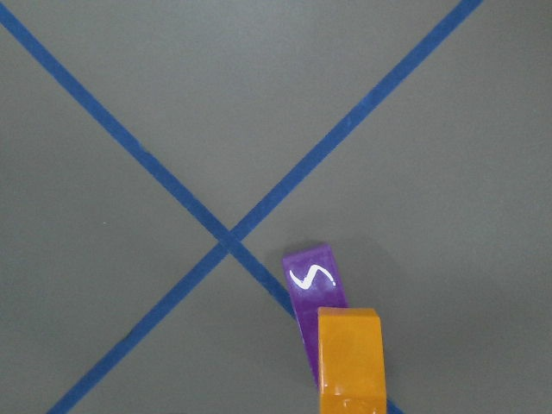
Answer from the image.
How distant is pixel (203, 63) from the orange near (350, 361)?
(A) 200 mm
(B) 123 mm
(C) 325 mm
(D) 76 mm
A
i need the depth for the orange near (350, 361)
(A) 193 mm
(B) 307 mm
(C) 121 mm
A
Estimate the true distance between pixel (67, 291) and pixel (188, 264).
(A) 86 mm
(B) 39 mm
A
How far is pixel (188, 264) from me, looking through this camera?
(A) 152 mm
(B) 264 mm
B
